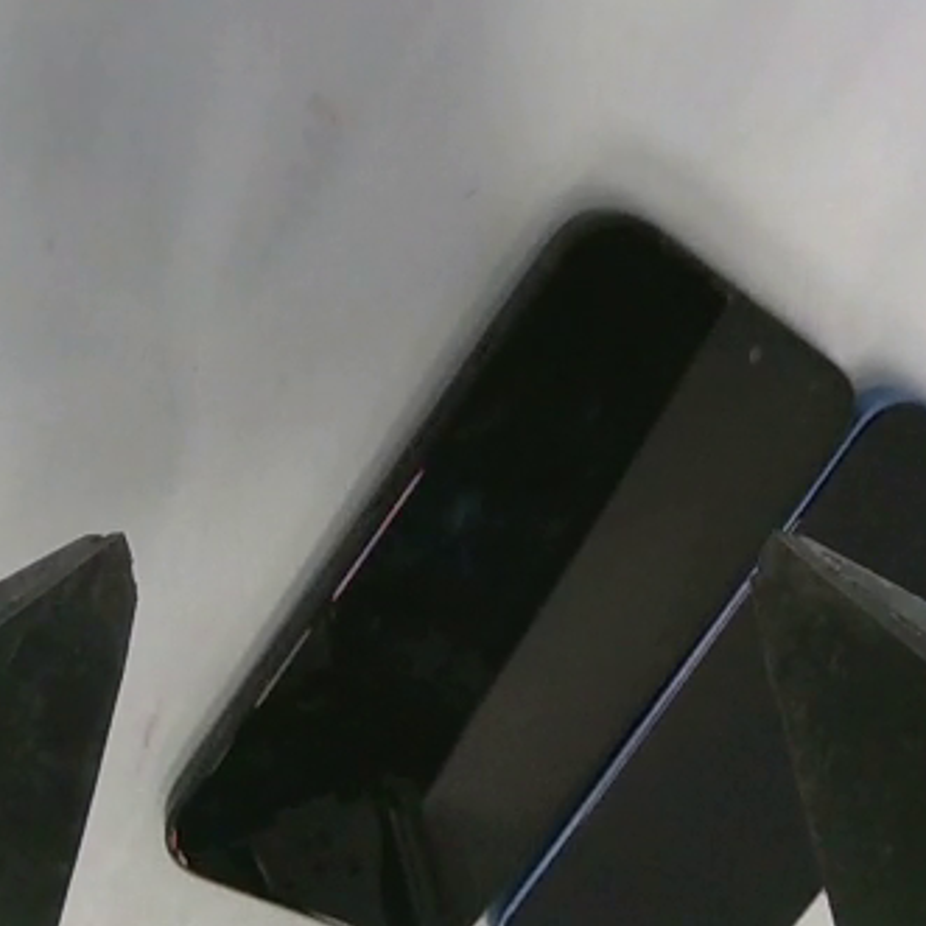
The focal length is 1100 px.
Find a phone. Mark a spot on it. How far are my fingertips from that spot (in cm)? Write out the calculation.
Where the fingertips would meet: at (440, 554), depth ≈ 14.9 cm
Phone: at (639, 423), depth ≈ 19.9 cm
Forward = object depth − fingertip depth = 19.9 − 14.9 = 5.0 cm
Right of the fingertips ≈ 3.6 cm
Down from the fingertips ≈ -1.8 cm
Straight-line distance = √(forward² + right² + down²) = √(5.0² + 3.6² + (-1.8)²) = 6.4 cm
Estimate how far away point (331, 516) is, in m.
0.20
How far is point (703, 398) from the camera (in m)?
0.20
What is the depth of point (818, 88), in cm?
19.7
